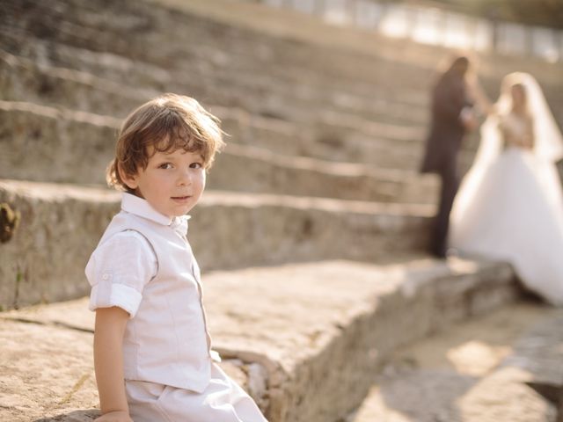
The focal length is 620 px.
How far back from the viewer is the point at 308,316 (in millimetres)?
2625

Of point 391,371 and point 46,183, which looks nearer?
point 46,183

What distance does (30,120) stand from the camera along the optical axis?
2.89 meters

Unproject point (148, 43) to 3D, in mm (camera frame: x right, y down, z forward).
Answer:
(-1397, -1757, 6461)

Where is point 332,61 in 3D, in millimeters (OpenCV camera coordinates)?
(939, -2722, 11250)

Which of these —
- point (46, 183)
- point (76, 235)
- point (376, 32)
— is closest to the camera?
point (76, 235)

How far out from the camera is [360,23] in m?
14.4

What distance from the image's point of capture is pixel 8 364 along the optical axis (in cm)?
161

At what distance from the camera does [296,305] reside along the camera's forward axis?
2.79 m

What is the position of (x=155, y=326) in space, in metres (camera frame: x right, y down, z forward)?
(-0.30, 0.27, 1.45)

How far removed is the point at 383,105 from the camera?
365 inches

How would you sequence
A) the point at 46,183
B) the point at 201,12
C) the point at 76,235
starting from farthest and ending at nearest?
1. the point at 201,12
2. the point at 46,183
3. the point at 76,235

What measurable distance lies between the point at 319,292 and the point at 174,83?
3.13 meters

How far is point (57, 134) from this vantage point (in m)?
3.07

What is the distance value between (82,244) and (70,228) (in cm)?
11

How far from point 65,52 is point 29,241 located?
2783 mm

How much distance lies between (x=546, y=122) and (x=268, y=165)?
3173mm

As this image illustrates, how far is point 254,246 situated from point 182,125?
8.15ft

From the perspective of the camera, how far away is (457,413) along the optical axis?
8.71ft

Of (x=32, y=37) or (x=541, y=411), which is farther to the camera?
(x=32, y=37)

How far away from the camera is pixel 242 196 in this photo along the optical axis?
4.05m

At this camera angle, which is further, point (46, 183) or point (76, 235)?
point (46, 183)

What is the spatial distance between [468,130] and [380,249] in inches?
56.0
